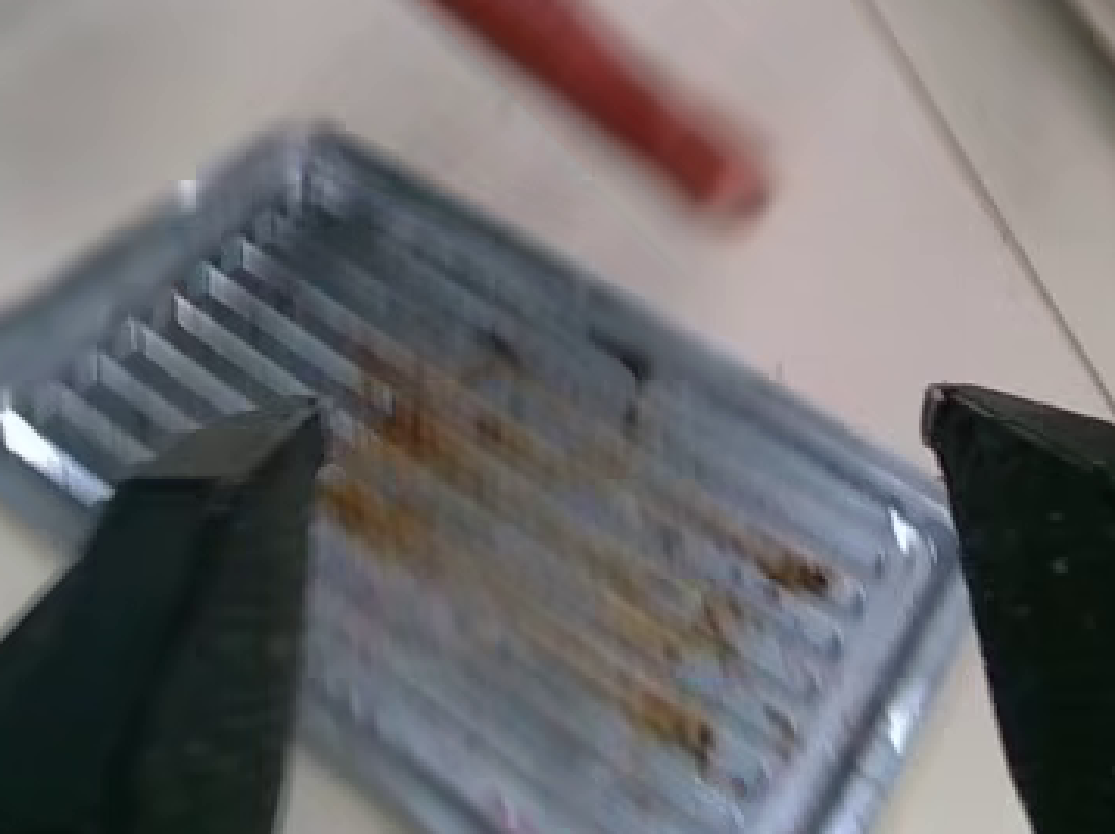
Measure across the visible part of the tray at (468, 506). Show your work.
Physical size ≈ 22.4 cm
Opposite edges: (109, 243), (877, 806)
Apparent size = √((877 - 109)² + (806 - 243)²) = 952 px
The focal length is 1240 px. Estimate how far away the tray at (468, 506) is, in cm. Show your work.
Distance from the camera = focal length · physical size / apparent size = 1240 · 22.4 / 952 = 29.2 cm
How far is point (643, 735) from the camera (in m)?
0.259
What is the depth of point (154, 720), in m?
0.063
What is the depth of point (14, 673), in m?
0.065
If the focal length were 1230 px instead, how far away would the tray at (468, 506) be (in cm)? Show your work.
Distance from the camera = focal length · physical size / apparent size = 1230 · 22.4 / 952 = 28.9 cm
